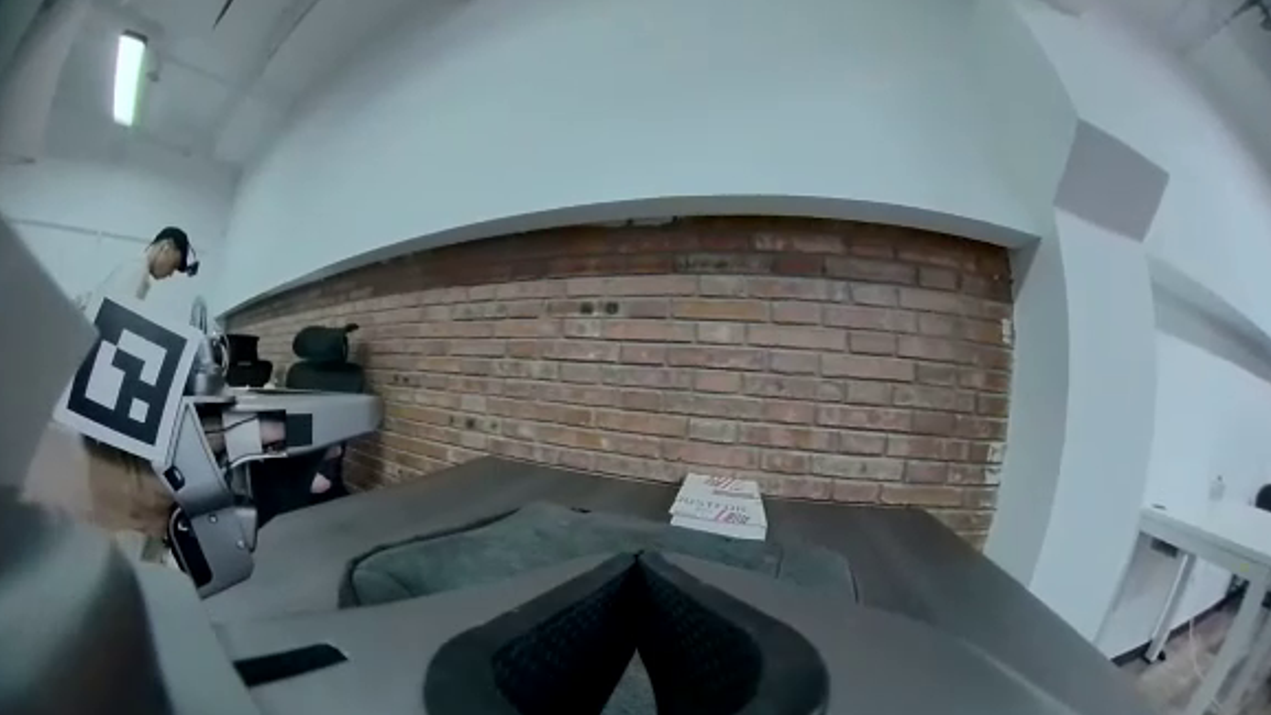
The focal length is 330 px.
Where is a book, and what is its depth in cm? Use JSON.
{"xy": [724, 504], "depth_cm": 62.8}
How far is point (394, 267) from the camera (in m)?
1.064
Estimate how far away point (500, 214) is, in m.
0.769
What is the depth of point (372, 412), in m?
0.181
